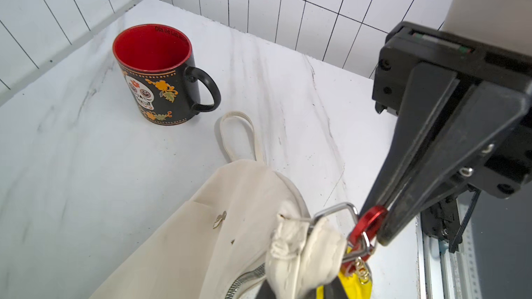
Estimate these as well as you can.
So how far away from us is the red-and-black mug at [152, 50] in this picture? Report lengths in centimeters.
Its depth is about 37.4 cm.
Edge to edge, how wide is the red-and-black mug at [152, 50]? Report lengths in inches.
Probably around 3.9 in.
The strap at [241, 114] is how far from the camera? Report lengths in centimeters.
43.9 cm from the camera.
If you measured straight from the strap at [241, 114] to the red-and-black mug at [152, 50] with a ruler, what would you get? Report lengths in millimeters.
It's about 167 mm.
